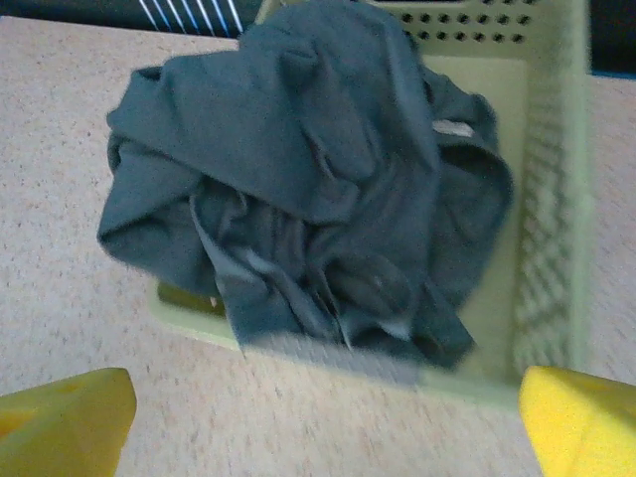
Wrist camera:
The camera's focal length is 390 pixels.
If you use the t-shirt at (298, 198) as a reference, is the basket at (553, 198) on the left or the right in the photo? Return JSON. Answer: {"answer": "right"}
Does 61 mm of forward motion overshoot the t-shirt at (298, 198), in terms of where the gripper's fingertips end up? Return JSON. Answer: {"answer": false}
